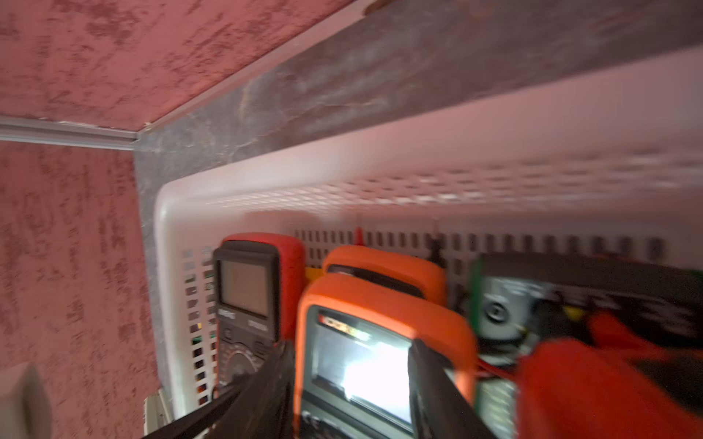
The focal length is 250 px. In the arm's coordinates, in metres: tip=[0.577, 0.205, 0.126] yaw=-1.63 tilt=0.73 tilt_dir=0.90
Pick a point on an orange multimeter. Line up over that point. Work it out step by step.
Orange multimeter: at (380, 300)
Spot straight below the gripper: (370, 337)
Offset right in the image ~ 0.001 m
Offset up in the image ~ 0.013 m
Image right, in the arm's axes = (cos(yaw), sin(yaw)) = (cos(-1.63), sin(-1.63)) = (-0.059, -0.998)
Image up, in the arm's axes = (-sin(yaw), cos(yaw)) = (0.998, -0.059)
Move = offset right * image right + offset up * image up = 0.001 * (-0.059, -0.998) + 0.013 * (0.998, -0.059) = (0.013, -0.002) m
New position = tip + move = (0.577, 0.205) + (0.013, -0.002) = (0.590, 0.203) m
Length of the move = sqrt(0.013**2 + (-0.002)**2) = 0.013 m
Already lined up (within 0.02 m)? 0.013 < 0.02, so yes
